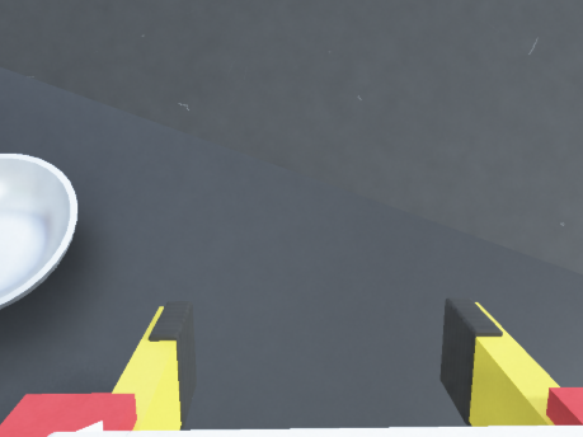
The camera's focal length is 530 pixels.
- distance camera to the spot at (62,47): 344 mm
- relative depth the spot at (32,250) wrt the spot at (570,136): -54 mm
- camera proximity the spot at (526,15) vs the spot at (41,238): The spot at (41,238)
